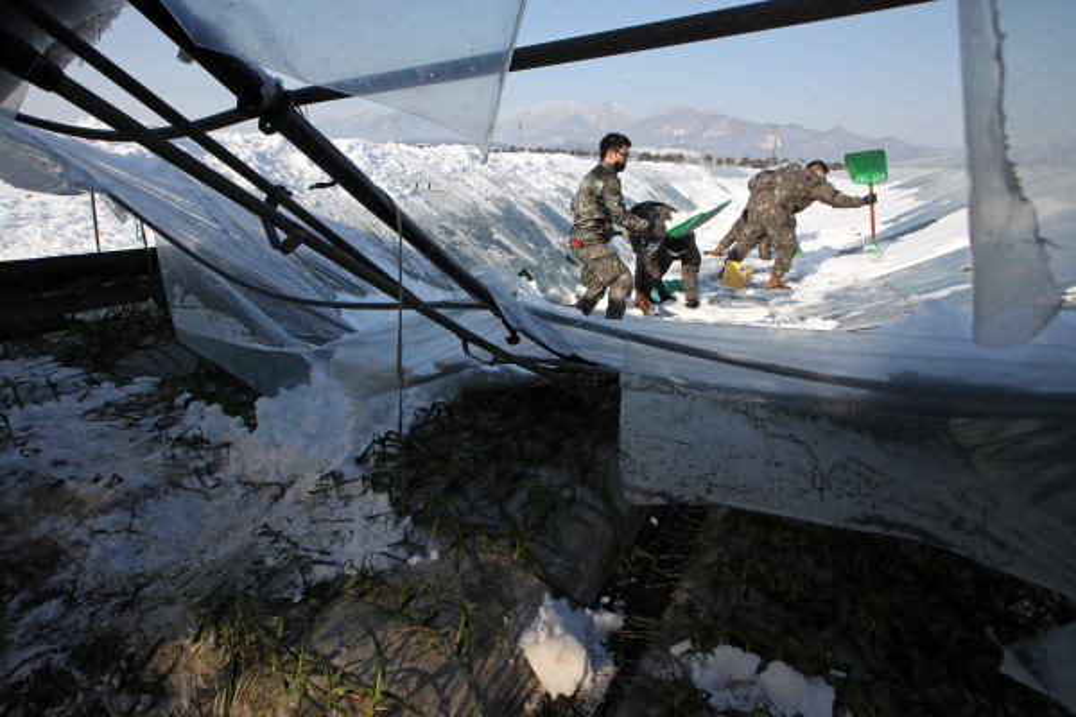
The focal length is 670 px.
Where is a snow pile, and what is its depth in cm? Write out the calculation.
Position in the image: (571, 647)
Edges: (547, 594), (583, 692)
Size in the image = √((583 − 547)² + (692 − 594)²) = 104 px
Real size ≈ 34.2 cm
Depth = focal length × real size ÷ size in the image = 670 × 34.2 ÷ 104 = 220.3 cm
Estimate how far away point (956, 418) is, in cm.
201.3
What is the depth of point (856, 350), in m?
2.075
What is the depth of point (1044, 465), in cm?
196.2
